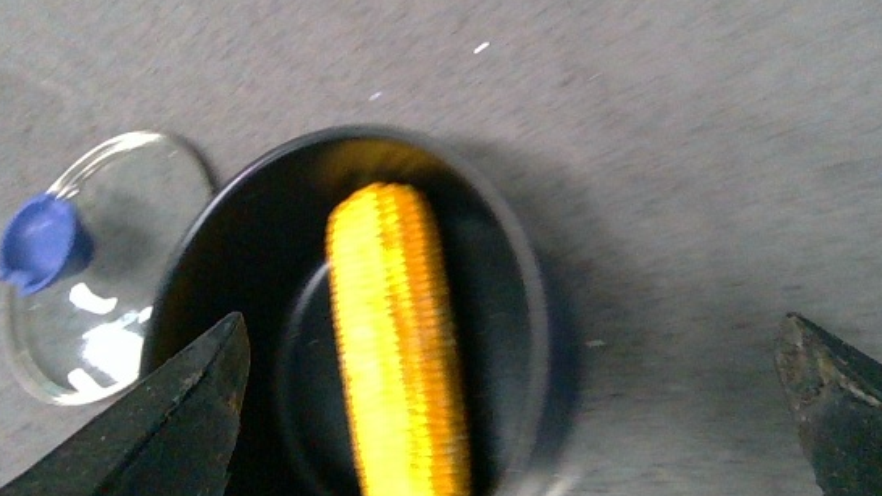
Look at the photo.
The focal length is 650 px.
Query: The pot seen at (540,325): left or right of the hand? Use a full sentence.
Result: With the gripper as reference, the pot seen at (540,325) sits to the right.
Query: What distance is the pot seen at (540,325) from the camera at in millimeters? Use a full sentence.
Result: The pot seen at (540,325) lies at roughly 205 mm from the camera.
